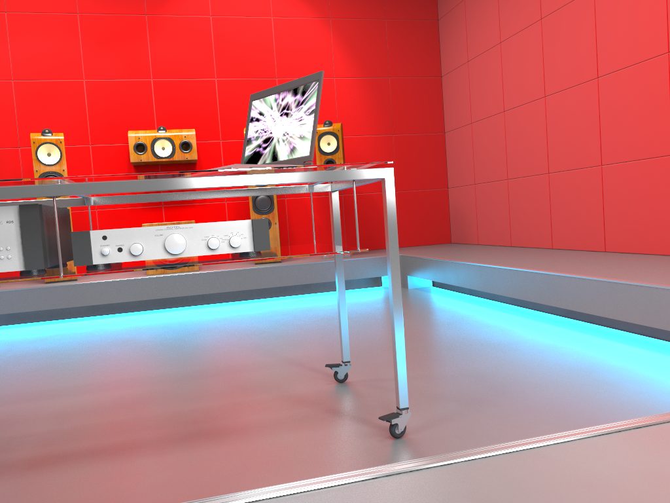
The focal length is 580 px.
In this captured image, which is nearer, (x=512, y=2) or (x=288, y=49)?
(x=512, y=2)

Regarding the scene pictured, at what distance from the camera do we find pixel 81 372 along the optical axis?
7.86 ft

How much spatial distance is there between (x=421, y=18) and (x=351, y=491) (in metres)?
5.12

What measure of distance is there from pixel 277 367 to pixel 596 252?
7.04 feet

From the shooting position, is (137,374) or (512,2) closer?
(137,374)

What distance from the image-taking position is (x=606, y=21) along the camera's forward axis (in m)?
3.22

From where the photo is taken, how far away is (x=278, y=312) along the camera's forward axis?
11.8 feet

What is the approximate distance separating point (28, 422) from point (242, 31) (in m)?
3.78

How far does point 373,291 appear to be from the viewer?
14.1 feet

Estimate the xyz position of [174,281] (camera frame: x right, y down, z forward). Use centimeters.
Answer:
(-109, 21, 393)

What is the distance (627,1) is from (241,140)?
292 cm

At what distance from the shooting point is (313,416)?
5.44 ft

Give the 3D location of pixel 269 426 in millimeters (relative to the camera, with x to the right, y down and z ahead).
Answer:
(-180, 484, 1605)

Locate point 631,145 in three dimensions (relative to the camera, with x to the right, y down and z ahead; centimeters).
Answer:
(159, -57, 312)

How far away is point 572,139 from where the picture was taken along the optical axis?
357 cm

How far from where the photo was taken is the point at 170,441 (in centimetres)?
154

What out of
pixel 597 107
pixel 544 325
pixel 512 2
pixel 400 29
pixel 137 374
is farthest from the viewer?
pixel 400 29

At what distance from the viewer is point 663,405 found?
155 cm

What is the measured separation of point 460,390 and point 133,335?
6.57 ft

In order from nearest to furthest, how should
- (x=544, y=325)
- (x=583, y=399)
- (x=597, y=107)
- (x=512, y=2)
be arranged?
(x=583, y=399), (x=544, y=325), (x=597, y=107), (x=512, y=2)

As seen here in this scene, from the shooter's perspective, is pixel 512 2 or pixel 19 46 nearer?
pixel 512 2

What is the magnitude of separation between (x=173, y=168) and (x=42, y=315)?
4.88 ft

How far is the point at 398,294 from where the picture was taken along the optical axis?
144 centimetres
